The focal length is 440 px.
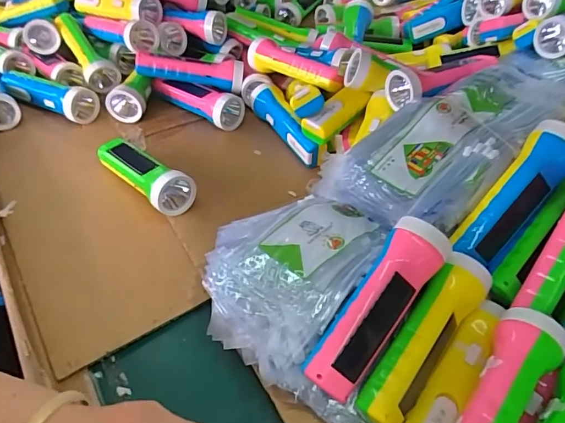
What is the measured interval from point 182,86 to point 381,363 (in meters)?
0.54

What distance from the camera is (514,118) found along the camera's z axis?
1.540 ft

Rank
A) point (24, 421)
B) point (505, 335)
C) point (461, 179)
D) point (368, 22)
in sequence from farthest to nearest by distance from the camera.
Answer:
point (368, 22)
point (461, 179)
point (505, 335)
point (24, 421)

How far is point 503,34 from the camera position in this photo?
63.9cm

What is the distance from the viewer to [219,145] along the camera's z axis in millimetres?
655

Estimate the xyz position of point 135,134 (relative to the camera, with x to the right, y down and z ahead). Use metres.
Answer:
(-0.222, -0.116, 0.680)

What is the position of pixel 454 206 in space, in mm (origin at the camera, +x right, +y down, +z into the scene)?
(167, -5, 418)

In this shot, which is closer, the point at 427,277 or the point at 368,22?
the point at 427,277

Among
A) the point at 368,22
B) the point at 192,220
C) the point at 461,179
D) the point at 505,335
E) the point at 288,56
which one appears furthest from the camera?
the point at 368,22

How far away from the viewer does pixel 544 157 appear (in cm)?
38.9

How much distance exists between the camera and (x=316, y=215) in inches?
18.33

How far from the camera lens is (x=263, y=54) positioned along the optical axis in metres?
0.71

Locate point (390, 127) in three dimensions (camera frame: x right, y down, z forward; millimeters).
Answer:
(125, -97, 501)

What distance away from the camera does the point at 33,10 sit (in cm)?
85.0

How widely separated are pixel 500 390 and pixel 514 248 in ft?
0.46

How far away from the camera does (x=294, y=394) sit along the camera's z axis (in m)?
0.37

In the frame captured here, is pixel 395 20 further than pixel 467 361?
Yes

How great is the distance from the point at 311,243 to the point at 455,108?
0.23 meters

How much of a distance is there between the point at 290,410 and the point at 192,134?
1.419 ft

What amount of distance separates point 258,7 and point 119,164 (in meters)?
0.47

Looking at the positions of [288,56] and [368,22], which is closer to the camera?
[288,56]

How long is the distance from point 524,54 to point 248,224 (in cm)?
45.0

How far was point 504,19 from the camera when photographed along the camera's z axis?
0.63 m
